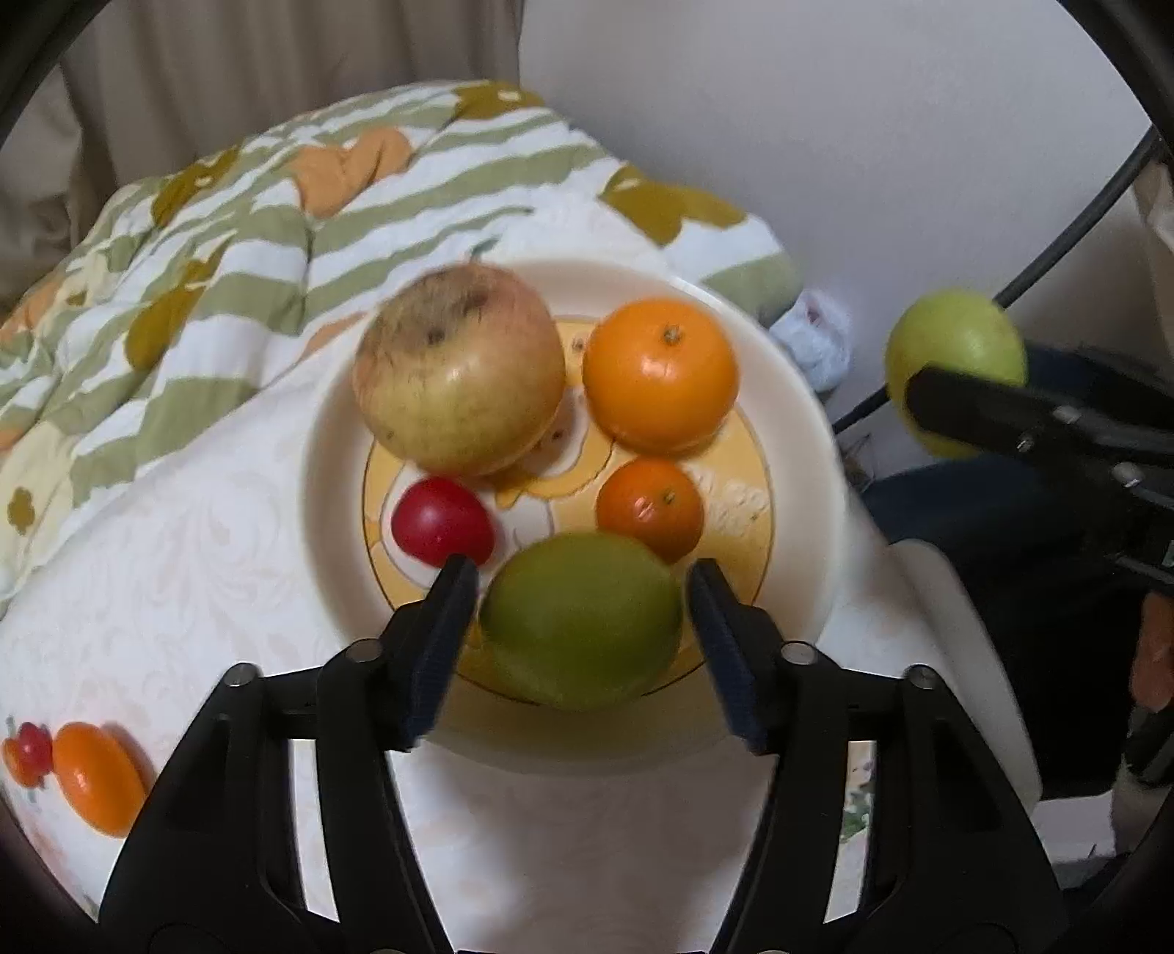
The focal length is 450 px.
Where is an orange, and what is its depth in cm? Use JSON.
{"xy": [658, 365], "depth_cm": 14.5}
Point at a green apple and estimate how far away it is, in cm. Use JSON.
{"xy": [955, 329], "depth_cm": 9.1}
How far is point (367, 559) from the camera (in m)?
0.144
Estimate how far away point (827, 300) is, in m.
0.601
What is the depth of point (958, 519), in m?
0.331
